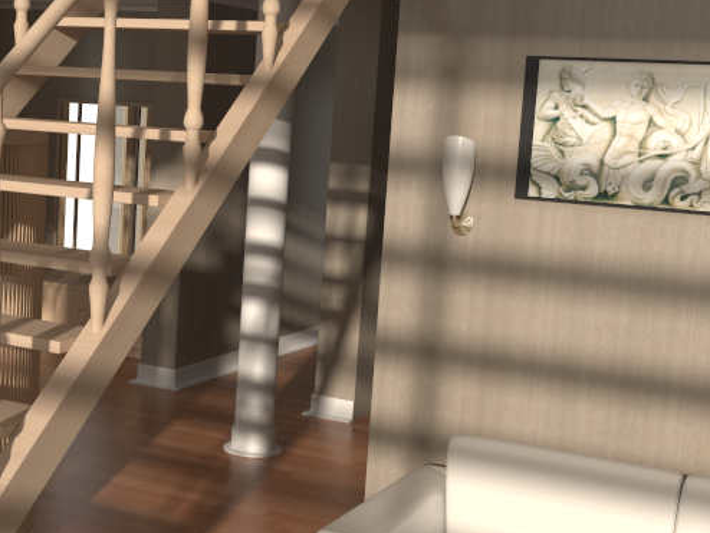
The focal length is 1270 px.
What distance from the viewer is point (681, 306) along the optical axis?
14.2ft

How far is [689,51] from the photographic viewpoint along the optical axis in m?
4.25

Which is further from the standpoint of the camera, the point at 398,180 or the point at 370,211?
the point at 370,211

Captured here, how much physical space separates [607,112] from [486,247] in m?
0.62

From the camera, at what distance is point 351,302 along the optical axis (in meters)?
7.28

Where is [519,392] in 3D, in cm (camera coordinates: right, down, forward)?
(57, 44, 458)

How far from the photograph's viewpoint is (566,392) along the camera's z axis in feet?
14.8

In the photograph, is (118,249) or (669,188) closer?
(669,188)

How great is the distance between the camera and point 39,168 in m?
4.58

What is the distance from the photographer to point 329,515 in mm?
5640

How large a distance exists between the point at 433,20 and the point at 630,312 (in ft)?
4.01

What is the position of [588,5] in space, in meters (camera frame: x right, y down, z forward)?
(0.77, -0.87, 4.36)

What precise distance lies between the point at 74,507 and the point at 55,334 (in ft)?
8.21

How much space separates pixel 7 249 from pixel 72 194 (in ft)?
0.80

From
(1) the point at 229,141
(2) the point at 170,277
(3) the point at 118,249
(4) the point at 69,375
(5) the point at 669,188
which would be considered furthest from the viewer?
(3) the point at 118,249

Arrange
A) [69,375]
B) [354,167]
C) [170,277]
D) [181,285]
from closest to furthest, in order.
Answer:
[69,375] → [170,277] → [354,167] → [181,285]

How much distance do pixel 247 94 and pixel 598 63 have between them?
1294 millimetres

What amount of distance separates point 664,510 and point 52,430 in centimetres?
195

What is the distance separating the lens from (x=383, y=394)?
15.7 feet

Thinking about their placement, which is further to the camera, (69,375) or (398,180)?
(398,180)

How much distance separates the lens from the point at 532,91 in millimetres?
4440

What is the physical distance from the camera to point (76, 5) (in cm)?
436

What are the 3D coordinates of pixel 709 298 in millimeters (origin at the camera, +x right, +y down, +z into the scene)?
(1144, 103, 4298)
